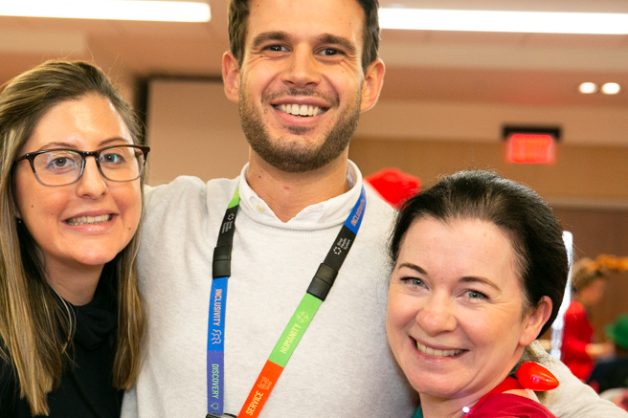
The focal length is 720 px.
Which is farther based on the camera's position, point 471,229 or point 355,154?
point 355,154

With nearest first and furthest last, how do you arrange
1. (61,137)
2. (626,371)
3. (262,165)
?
(61,137), (262,165), (626,371)

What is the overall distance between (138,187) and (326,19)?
2.08ft

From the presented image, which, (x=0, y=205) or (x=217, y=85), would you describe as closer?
(x=0, y=205)

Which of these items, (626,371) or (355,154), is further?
(355,154)

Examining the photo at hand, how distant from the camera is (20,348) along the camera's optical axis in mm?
1455

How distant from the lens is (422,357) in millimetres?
1381

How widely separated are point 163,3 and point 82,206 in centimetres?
460

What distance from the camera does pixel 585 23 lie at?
20.5 feet

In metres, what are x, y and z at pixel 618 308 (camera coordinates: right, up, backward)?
(3.66, -1.20, -8.87)

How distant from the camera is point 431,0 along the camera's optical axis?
19.4 ft

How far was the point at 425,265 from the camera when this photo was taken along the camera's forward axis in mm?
1373

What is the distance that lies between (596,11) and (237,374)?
545 cm

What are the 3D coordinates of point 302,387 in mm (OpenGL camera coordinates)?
(-27, -397, -1587)

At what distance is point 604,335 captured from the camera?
8824 mm

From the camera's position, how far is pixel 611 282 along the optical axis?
8.79 m

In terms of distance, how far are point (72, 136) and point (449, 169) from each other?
295 inches

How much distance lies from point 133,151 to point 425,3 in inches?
183

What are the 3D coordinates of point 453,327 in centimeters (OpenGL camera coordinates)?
(25, -22, -133)

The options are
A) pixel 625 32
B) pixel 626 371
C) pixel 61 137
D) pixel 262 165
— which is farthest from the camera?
pixel 625 32

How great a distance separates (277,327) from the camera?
5.38ft

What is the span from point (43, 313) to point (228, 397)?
0.46m

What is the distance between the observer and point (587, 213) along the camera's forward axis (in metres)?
9.06
